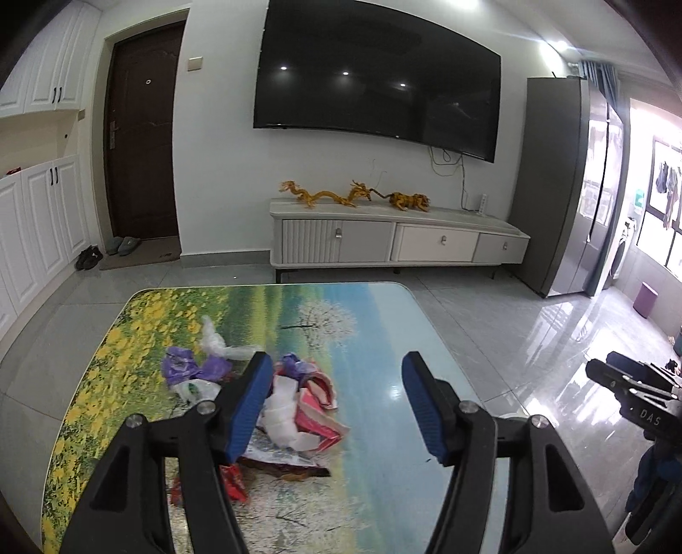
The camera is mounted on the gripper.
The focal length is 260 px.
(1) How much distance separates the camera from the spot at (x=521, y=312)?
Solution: 136.2 cm
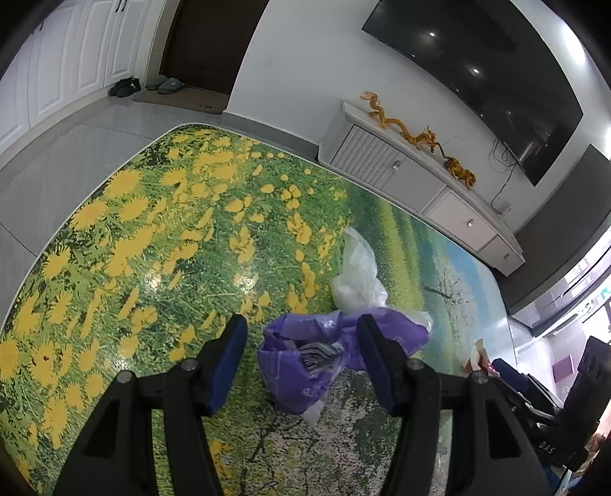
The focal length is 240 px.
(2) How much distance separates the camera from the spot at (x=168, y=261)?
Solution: 13.7 cm
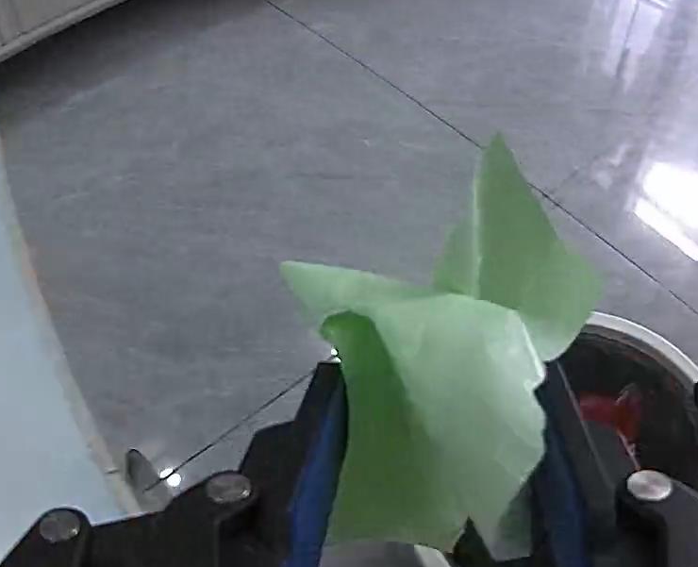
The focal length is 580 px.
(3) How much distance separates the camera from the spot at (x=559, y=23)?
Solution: 115.2 cm
